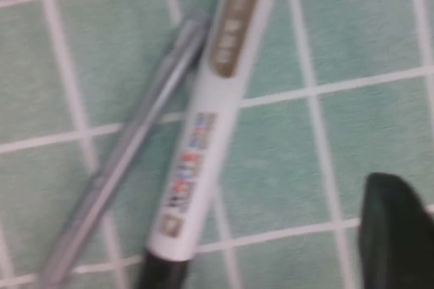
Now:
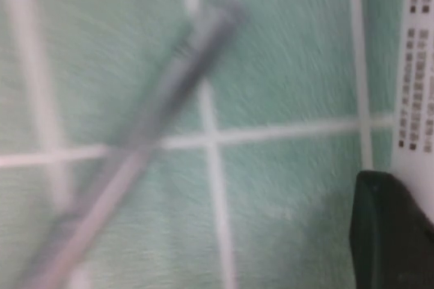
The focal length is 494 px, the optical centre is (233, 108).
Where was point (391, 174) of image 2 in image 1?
on the gripper
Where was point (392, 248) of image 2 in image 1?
on the gripper
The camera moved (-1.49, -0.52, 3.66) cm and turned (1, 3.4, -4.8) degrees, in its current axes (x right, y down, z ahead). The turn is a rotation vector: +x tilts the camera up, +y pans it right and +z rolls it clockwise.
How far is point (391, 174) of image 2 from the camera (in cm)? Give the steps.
Match in image 1: it moves with the camera, so can't triangulate
Depth: about 11.1 cm
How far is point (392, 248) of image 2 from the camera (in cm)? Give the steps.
Match in image 1: it moves with the camera, so can't triangulate
Depth: about 7.8 cm
